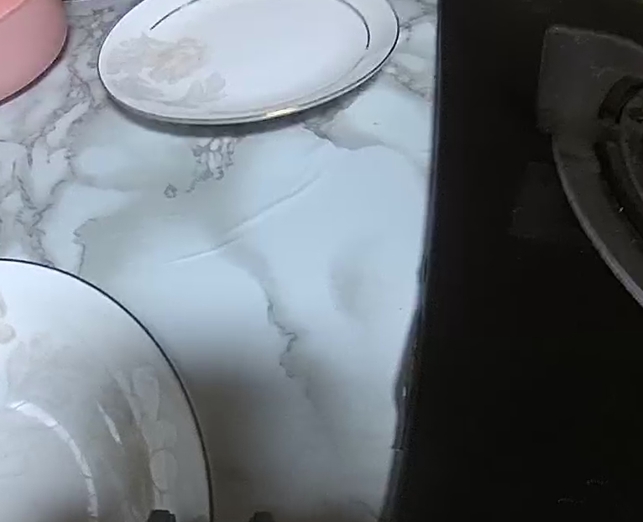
closest to cam between pixel 13,252 and pixel 546,518?
Options: pixel 546,518 | pixel 13,252
Answer: pixel 546,518
Distance of pixel 481,135 from camera < 0.1 metres?
Options: Yes | No
Answer: No
Compute the depth of pixel 286,72 in camera coordinates.
Options: 0.312 metres | 0.890 metres | 0.527 metres | 1.501 metres
Answer: 0.312 metres
Which of pixel 338,185 or pixel 290,454 is the shorter distance from the camera?
Options: pixel 290,454 | pixel 338,185
Answer: pixel 290,454
Give me the range from the camera to pixel 216,487.
Options: 0.060 metres | 0.188 metres | 0.106 metres
Answer: 0.188 metres
